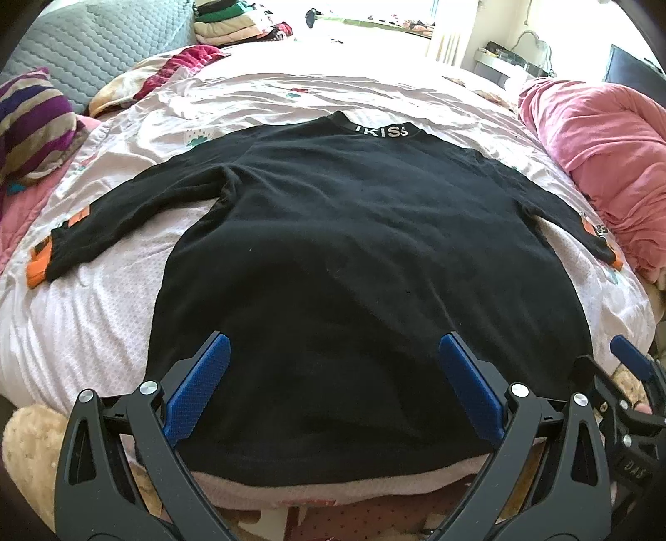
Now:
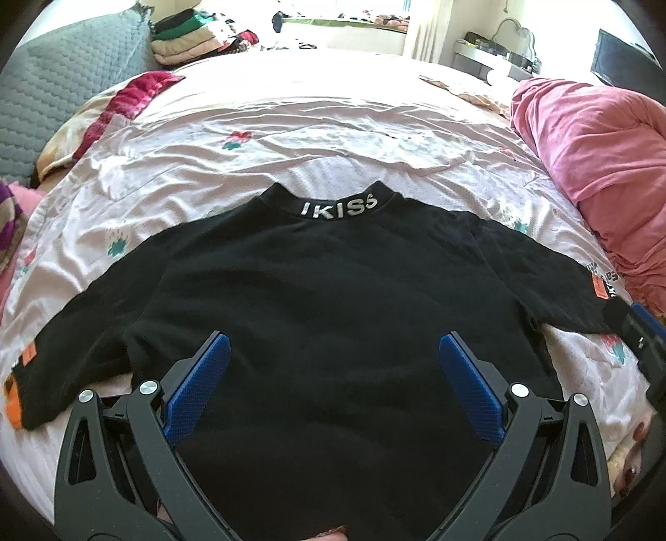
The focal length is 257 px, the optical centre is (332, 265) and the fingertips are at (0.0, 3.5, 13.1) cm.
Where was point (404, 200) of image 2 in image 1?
[427, 135]
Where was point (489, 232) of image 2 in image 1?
[490, 163]
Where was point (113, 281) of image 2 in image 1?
[198, 153]
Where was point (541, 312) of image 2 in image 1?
[534, 208]
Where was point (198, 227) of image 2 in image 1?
[280, 127]
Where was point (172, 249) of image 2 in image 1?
[258, 136]
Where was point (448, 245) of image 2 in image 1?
[460, 163]
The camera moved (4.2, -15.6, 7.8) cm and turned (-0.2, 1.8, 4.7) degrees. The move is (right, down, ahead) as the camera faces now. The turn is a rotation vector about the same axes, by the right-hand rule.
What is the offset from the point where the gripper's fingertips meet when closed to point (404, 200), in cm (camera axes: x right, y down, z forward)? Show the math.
Match in image 1: (427, 135)
Lens distortion: too large to triangulate
Depth by eye ≈ 30.4 cm
Right of the camera ≈ 9.0 cm
Down from the camera ≈ -8.1 cm
From the fingertips = (right, down, depth) - fingertips = (9.0, -8.1, 30.4) - (0.0, 3.5, 13.1) = (9.0, -11.6, 17.3) cm
Between the fingers? no
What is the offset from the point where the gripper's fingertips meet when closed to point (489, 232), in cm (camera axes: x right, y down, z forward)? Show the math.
Match in image 1: (490, 163)
Lens distortion: too large to triangulate
Depth by eye ≈ 28.6 cm
Right of the camera ≈ 20.3 cm
Down from the camera ≈ -4.2 cm
From the fingertips = (right, down, depth) - fingertips = (20.3, -4.2, 28.6) - (0.0, 3.5, 13.1) = (20.3, -7.7, 15.5) cm
Between the fingers? no
